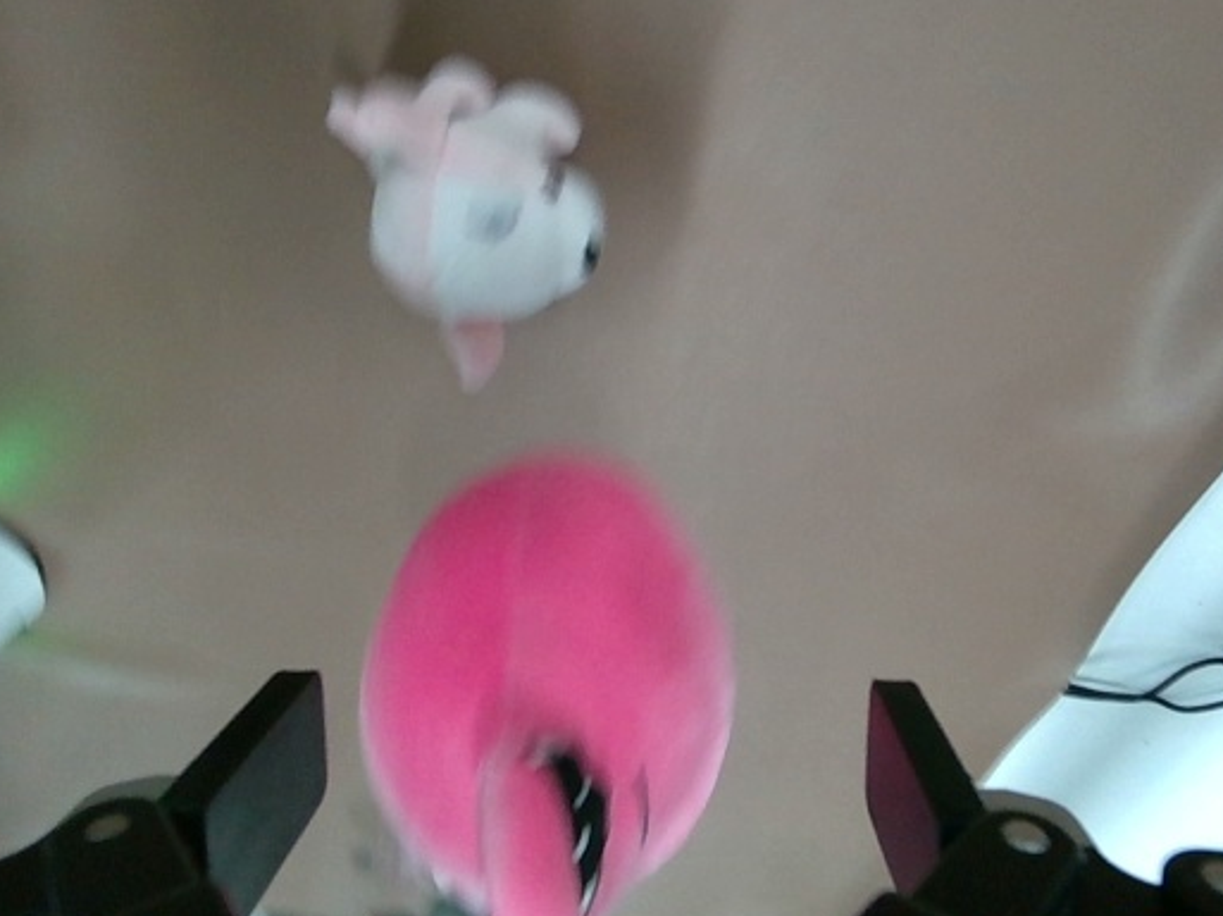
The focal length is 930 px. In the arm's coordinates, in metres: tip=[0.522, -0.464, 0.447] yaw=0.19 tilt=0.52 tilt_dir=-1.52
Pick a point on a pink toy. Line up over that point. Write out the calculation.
Pink toy: at (549, 669)
Going straight down, the gripper lands at: (693, 55)
Offset right in the image ≈ -0.031 m
Offset up in the image ≈ -0.090 m
Image right, in the arm's axes = (cos(yaw), sin(yaw)) = (cos(0.19), sin(0.19)) = (0.982, 0.189)
Image up, in the arm's axes = (-sin(yaw), cos(yaw)) = (-0.189, 0.982)
Move = offset right * image right + offset up * image up = -0.031 * (0.982, 0.189) + (-0.090) * (-0.189, 0.982) = (-0.013, -0.094) m
Goal = tip + move = (0.522, -0.464) + (-0.013, -0.094) = (0.509, -0.558) m
Length of the move = sqrt((-0.013)^2 + (-0.094)^2) = 0.095 m
Lined up before moving (within 0.02 m)? 0.095 >= 0.02, so no
